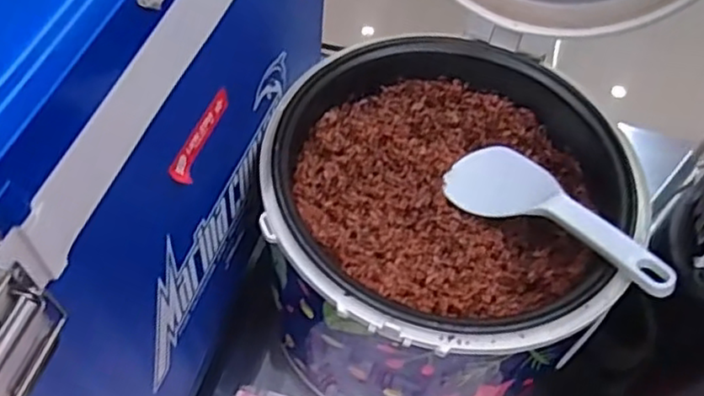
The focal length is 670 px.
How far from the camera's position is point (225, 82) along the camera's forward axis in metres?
0.362

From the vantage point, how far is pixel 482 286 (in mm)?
427

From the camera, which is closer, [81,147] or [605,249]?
[81,147]

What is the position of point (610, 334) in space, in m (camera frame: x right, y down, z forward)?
(0.190, 0.100, 0.490)

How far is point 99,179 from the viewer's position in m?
0.262

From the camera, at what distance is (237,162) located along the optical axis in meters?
0.428

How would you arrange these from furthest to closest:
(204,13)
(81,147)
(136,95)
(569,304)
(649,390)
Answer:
(649,390), (569,304), (204,13), (136,95), (81,147)

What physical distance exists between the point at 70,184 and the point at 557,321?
0.275 metres

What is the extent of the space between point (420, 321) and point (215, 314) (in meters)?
0.168

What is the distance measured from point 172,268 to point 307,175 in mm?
129

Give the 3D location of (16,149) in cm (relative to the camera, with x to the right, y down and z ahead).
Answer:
(-10.5, -1.5, 20.9)

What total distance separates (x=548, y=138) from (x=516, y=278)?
12.0cm

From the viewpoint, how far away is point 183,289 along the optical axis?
395mm

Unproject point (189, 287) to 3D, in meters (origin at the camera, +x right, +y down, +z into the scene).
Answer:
(-0.098, 0.054, 0.404)

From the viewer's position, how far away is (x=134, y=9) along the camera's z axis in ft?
0.830

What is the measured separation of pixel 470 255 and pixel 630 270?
10.2cm

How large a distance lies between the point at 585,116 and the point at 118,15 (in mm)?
343

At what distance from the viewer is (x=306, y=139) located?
1.592ft

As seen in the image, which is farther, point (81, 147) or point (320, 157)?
point (320, 157)

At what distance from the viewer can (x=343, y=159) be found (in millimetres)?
474

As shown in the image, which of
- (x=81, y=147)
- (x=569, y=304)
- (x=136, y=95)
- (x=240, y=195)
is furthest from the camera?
(x=240, y=195)

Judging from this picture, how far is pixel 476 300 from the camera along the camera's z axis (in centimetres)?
42.5
